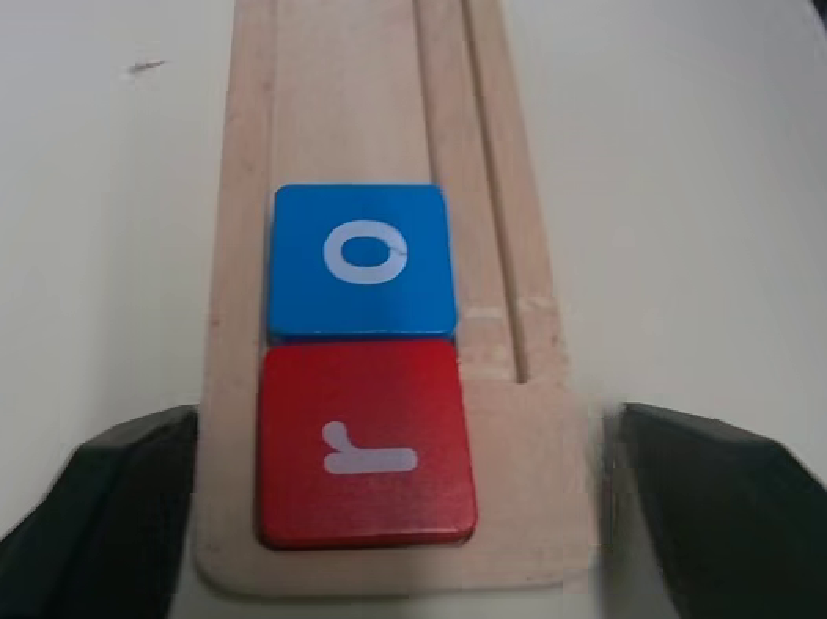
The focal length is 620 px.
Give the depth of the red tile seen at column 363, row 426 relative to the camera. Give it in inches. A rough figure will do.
Around 4 in.
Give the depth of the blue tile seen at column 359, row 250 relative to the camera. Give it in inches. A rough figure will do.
Around 4 in.
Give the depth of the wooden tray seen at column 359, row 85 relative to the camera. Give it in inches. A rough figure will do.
Around 5 in.
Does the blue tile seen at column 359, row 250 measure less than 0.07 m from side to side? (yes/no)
Yes.
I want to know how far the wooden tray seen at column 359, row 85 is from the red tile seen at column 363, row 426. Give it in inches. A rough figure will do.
Around 3 in.
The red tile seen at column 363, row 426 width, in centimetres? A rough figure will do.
Around 3 cm.
